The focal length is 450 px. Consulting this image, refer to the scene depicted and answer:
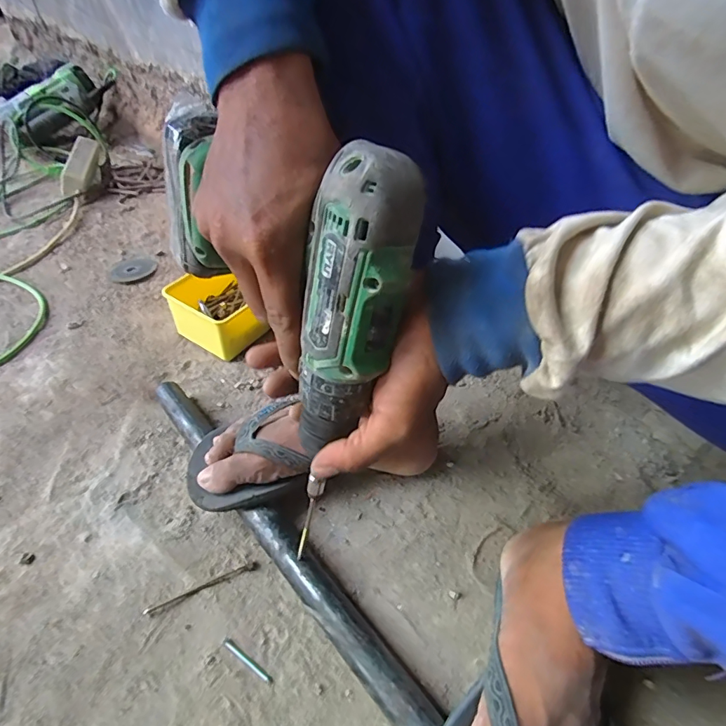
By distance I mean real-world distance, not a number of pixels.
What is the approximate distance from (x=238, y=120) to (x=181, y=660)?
1.315ft

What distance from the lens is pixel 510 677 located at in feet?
0.97

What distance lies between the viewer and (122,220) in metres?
0.87

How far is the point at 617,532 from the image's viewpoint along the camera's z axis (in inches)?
12.01

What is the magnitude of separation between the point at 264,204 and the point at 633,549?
0.30m

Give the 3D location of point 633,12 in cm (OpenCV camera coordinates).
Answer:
(9.9, -12.8, 16.5)

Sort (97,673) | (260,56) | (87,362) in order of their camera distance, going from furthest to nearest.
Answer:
1. (87,362)
2. (97,673)
3. (260,56)

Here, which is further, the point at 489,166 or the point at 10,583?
the point at 10,583

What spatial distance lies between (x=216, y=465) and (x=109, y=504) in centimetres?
13.6

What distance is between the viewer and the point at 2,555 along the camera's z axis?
0.43m

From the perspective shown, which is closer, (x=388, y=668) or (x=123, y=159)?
(x=388, y=668)

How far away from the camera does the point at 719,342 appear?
203mm

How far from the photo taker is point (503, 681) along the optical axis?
0.959ft

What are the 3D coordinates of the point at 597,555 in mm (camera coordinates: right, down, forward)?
(156, 128, 301)

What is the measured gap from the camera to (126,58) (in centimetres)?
100.9

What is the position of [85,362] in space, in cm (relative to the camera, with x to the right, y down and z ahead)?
(-36.3, -0.1, 59.3)

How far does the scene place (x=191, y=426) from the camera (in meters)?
0.49

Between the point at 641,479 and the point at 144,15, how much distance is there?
44.04 inches

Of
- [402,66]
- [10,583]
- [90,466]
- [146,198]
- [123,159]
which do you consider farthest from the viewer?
[123,159]

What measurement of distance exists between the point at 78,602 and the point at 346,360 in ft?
1.19

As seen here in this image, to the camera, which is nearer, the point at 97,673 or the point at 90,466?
the point at 97,673

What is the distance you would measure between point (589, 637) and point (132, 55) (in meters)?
1.26

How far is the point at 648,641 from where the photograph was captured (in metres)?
0.27
